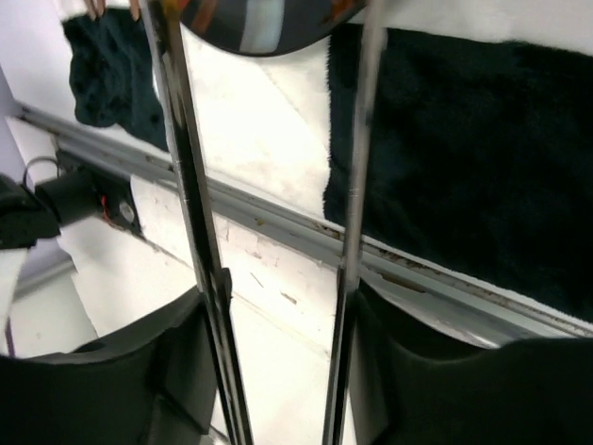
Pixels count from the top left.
Operator: Figure out the depth difference between the surface at column 86, row 88 and the closer surface at column 217, row 315
Answer in a sentence.
Robot: Compared with the surface at column 217, row 315, the surface at column 86, row 88 is farther from the lens by 22.7 cm.
Operator: is the surface at column 125, row 285 nearer to camera compared to the surface at column 208, row 120
(yes/no)
Robot: No
Operator: Where along the depth axis is the surface at column 57, row 54, counting from the camera? Answer in a sentence.
Robot: The scene depth at the surface at column 57, row 54 is 40.9 cm.
Operator: Can you estimate how far the surface at column 125, row 285 is from the surface at column 135, row 73? Answer in a sentence.
Robot: The distance from the surface at column 135, row 73 to the surface at column 125, row 285 is 41.5 cm.
